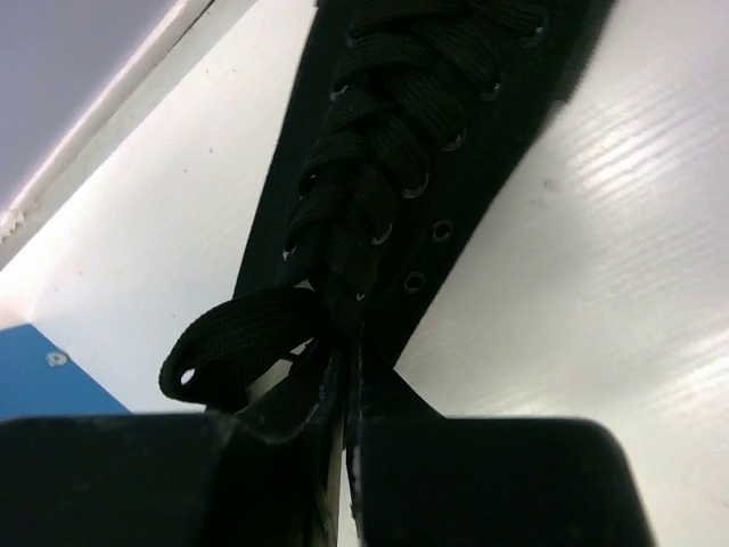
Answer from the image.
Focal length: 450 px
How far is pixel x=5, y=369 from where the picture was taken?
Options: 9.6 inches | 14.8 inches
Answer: 9.6 inches
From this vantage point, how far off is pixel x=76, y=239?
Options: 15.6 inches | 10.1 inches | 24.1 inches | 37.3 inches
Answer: 10.1 inches
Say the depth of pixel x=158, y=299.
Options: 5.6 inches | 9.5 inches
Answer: 9.5 inches
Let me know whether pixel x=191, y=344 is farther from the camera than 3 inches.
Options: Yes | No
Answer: Yes
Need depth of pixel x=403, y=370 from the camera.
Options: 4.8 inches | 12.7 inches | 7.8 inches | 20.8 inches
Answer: 7.8 inches
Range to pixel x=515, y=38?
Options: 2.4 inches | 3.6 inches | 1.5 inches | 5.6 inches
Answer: 5.6 inches
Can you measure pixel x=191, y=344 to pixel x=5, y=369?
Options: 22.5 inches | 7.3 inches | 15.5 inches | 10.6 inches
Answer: 7.3 inches
